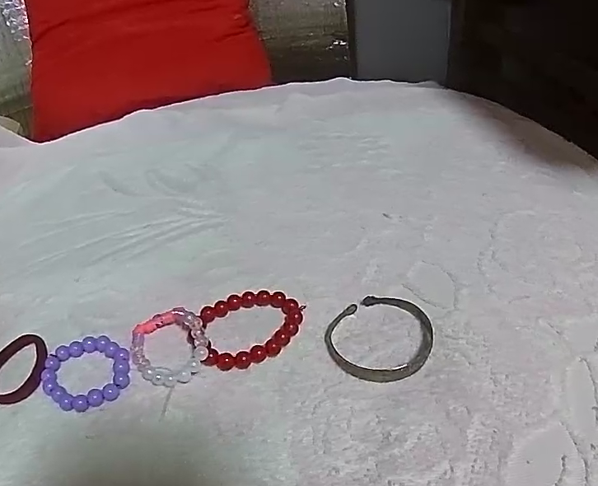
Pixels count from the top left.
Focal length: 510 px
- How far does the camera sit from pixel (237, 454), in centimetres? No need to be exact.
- Roughly 23 centimetres.
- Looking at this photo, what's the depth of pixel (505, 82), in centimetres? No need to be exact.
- Roughly 96 centimetres.
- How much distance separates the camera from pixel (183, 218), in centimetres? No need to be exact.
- Roughly 41 centimetres.
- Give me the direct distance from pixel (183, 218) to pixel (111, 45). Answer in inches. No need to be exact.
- Roughly 20 inches.
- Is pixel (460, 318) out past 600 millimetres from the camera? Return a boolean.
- False
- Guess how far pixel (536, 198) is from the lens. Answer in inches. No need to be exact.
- Roughly 16 inches.
